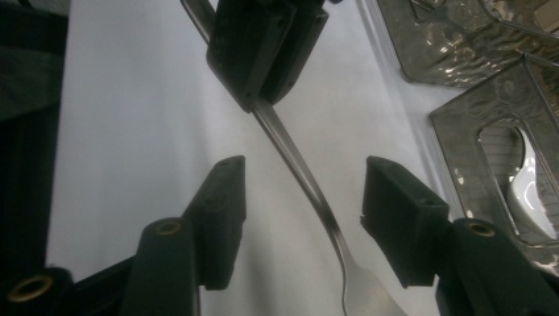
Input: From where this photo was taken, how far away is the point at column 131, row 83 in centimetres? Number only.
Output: 15.1
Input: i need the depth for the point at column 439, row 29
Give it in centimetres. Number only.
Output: 22.0
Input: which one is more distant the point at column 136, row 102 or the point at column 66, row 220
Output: point at column 136, row 102
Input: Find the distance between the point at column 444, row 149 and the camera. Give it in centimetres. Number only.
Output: 23.0
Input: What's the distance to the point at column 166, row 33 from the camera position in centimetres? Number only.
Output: 17.1
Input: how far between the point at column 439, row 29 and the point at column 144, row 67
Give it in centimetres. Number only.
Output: 21.4
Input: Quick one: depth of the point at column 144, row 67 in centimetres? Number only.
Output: 15.7
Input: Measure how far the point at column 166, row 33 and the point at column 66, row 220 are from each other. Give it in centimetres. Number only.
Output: 11.6
